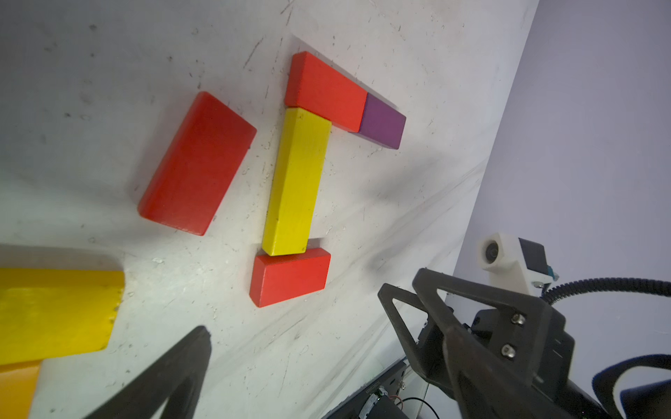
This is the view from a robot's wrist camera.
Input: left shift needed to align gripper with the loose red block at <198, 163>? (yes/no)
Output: Yes.
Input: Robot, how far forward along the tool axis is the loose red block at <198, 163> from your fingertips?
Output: 4.6 centimeters more.
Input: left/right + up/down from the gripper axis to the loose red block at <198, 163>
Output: The gripper should go 6.2 centimeters to the left and 5.5 centimeters up.
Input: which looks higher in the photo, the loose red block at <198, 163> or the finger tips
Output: In the photo, the loose red block at <198, 163> appears higher than the finger tips.
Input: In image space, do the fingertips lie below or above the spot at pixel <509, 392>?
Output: In the 2D image, the fingertips are above the spot at pixel <509, 392>.
